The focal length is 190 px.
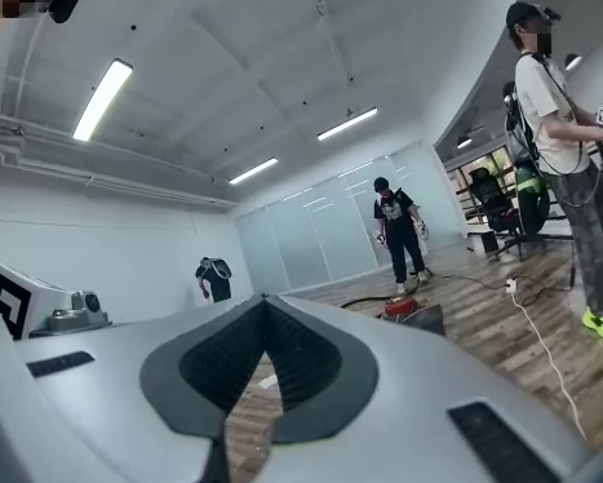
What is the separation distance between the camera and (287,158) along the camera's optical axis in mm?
5046

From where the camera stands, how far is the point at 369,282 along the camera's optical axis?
406.8 cm

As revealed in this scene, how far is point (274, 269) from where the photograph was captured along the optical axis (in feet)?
17.809

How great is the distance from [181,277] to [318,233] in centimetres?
340.1

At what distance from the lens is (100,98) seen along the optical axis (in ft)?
3.133

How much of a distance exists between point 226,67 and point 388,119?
3936mm

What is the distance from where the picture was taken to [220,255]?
4.956 metres

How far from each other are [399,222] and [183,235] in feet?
14.392

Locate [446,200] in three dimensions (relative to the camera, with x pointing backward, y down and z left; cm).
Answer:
(-411.3, -80.9, -340.5)

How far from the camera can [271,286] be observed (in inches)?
216.15

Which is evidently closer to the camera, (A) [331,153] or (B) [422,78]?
(B) [422,78]

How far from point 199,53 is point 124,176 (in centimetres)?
290.3

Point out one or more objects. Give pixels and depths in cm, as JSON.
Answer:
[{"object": "red vacuum cleaner", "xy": [403, 301], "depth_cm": 148.9}]

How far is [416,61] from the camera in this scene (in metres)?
2.600

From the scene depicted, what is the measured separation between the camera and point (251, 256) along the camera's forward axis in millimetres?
5627

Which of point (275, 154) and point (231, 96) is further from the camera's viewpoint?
point (275, 154)

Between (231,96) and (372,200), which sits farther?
(372,200)

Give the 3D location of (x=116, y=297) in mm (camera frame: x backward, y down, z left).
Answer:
(-2430, 1116, 3032)
